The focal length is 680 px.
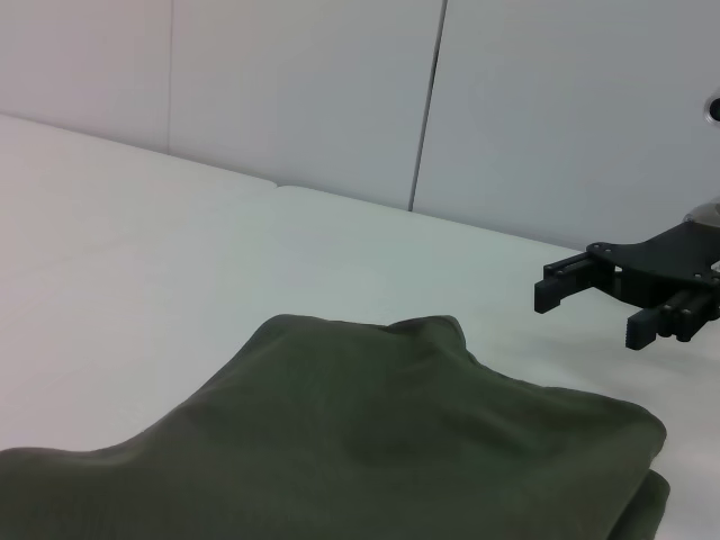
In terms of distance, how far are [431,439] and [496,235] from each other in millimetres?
500

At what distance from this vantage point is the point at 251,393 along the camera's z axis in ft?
1.172

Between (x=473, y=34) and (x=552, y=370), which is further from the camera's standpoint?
(x=473, y=34)

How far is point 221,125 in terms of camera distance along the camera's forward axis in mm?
939

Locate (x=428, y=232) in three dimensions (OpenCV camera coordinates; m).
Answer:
(0.088, -0.049, 0.796)

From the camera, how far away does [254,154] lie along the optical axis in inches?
36.75

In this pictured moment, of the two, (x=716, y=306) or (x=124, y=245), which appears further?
(x=124, y=245)

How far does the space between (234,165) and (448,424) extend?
0.670 metres

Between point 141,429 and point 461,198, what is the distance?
1.830 feet

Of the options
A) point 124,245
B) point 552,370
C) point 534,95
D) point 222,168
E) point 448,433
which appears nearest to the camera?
point 448,433

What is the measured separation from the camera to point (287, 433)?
0.345 meters

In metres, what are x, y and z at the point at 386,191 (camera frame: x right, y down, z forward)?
(0.044, -0.106, 0.876)

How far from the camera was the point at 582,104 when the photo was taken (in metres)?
0.757

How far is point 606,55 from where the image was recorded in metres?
0.732

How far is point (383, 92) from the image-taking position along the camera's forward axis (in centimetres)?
83.7

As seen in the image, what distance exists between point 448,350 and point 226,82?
2.101 feet

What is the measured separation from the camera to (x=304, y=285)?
0.595 m

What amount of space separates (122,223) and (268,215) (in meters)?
0.163

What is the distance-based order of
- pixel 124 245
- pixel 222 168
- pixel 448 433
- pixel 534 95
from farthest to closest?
pixel 222 168 > pixel 534 95 > pixel 124 245 > pixel 448 433

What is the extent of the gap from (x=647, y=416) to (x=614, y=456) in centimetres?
4.9

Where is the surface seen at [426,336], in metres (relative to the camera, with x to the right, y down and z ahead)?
(0.044, 0.037, 0.400)

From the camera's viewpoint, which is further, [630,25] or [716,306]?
[630,25]

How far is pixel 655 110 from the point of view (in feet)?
2.400
